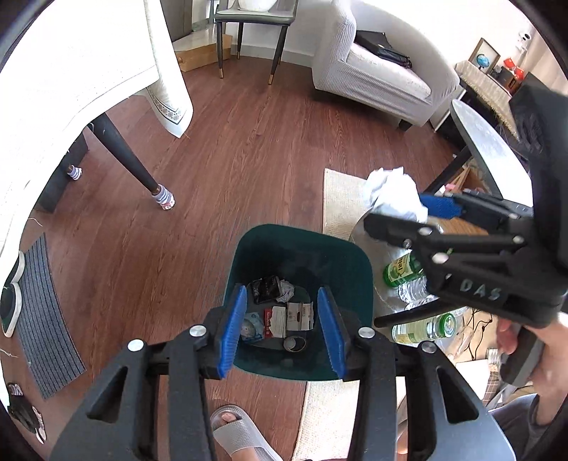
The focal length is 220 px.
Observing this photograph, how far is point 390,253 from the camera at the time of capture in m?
0.526

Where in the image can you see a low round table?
(359,227)

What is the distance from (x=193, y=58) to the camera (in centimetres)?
95.6

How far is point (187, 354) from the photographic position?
6.5 cm

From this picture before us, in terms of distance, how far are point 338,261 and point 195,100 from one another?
1.009 m

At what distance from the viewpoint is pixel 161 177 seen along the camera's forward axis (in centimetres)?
65.5

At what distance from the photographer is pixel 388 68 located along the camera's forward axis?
69.9cm

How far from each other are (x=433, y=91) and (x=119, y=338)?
1623mm

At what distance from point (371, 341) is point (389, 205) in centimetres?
9.0

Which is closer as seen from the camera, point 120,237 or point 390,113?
point 120,237

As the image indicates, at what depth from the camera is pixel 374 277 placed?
49.0 cm

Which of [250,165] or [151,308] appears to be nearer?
[151,308]

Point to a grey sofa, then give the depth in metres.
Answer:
[373, 74], 0.733 metres

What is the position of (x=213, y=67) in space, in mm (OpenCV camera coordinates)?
(-451, -1100, 1062)

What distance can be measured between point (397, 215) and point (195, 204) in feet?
2.025

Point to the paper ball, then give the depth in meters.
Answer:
[392, 193], 0.130 meters

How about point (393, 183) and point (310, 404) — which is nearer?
point (393, 183)

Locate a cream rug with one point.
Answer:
[337, 191]

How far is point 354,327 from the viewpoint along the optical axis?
0.083 m

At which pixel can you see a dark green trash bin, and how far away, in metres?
(340,255), 0.377 metres

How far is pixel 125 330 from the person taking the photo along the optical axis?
17.32 inches

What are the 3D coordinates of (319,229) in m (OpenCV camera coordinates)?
(0.116, -0.017, 0.672)
